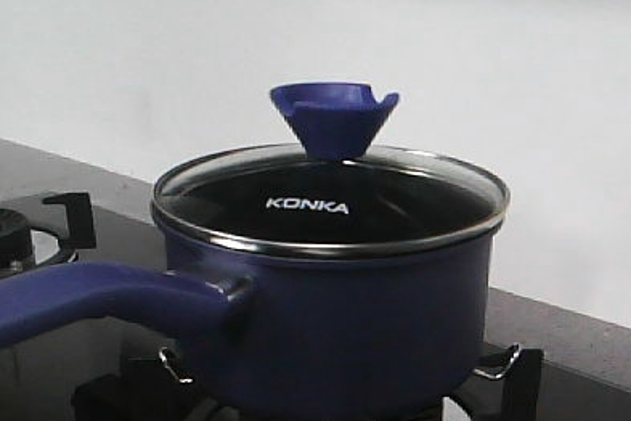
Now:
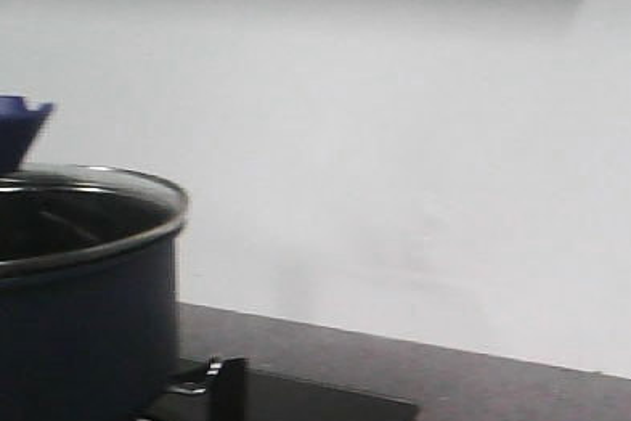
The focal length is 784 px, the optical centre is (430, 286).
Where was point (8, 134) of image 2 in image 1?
[359, 122]
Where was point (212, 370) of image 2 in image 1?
[512, 358]
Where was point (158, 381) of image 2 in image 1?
[469, 365]
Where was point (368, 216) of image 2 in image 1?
out of view
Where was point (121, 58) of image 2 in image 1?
[437, 43]
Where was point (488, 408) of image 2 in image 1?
out of view
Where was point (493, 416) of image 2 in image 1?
out of view
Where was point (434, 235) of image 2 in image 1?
out of view
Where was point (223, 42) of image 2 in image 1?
[537, 29]
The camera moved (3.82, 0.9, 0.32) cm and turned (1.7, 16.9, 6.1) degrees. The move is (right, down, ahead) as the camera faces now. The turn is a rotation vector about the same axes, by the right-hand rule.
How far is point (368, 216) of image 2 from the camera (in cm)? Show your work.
Match in image 1: out of view, so can't triangulate
Estimated depth ≈ 59.6 cm
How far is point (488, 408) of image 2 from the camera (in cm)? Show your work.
Match in image 1: out of view, so can't triangulate
Estimated depth ≈ 52.0 cm
